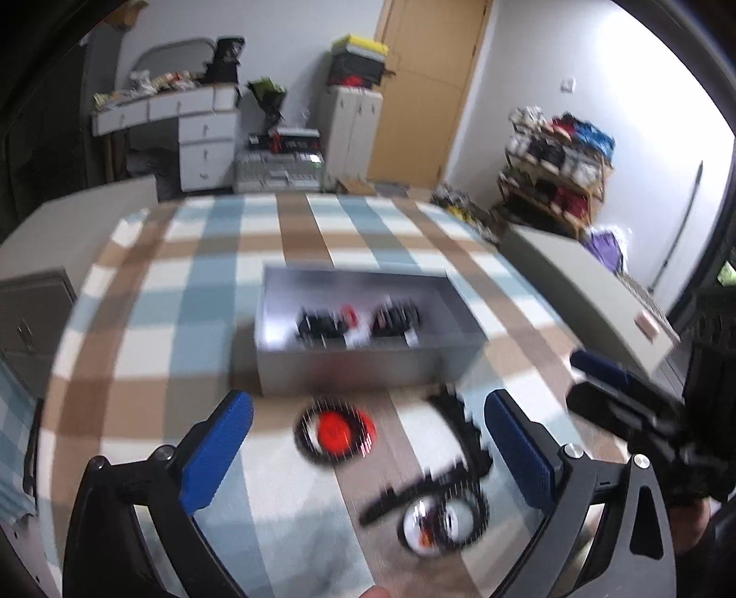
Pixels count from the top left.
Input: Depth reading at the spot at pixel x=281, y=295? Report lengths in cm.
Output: 25.5 centimetres.
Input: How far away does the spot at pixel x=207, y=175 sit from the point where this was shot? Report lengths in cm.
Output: 132.1 centimetres.
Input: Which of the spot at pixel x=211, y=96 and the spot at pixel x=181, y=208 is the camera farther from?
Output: The spot at pixel x=211, y=96.
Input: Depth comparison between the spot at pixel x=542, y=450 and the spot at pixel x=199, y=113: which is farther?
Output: The spot at pixel x=199, y=113.
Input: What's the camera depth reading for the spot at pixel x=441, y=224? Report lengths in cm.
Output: 57.2 centimetres.
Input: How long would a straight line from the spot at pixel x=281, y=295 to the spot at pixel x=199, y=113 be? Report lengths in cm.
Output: 157.0 centimetres.
